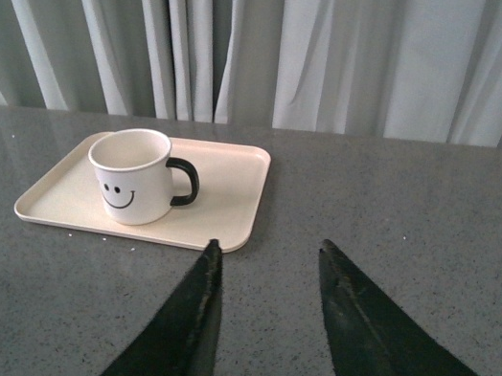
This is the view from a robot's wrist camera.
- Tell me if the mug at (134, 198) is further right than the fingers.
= No
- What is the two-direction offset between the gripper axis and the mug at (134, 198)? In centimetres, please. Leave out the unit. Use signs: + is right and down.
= -12.8, 18.0
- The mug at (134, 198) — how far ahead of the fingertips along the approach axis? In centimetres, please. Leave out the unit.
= 28.0
